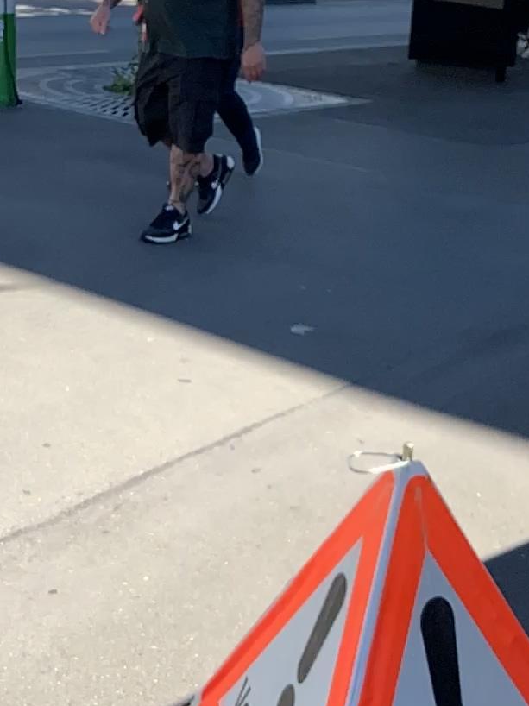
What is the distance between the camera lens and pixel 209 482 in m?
3.38

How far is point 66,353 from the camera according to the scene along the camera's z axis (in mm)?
4158

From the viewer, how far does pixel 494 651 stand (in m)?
1.91

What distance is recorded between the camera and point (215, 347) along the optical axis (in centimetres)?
437

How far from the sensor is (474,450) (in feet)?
12.3

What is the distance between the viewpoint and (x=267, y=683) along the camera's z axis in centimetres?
193

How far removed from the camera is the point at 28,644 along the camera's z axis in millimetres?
2606
